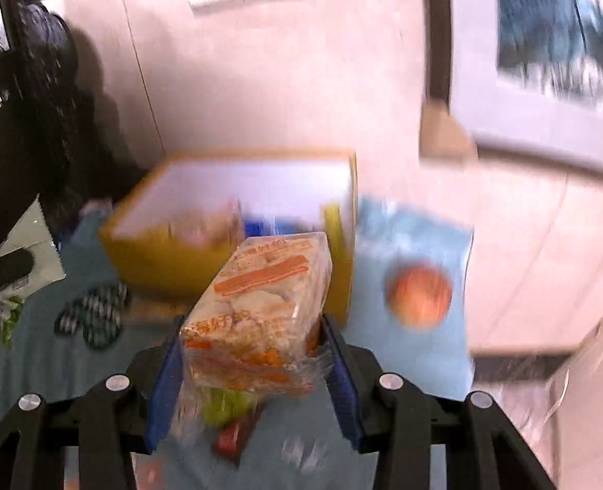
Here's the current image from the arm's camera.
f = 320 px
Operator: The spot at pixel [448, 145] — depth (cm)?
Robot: About 40.6 cm.
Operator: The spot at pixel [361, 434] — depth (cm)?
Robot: About 6.4 cm.
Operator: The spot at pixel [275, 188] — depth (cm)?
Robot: About 52.3 cm.
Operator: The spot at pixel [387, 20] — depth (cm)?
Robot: About 34.8 cm.
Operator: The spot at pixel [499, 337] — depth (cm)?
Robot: About 77.2 cm.
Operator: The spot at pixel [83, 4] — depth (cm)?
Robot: About 34.4 cm.
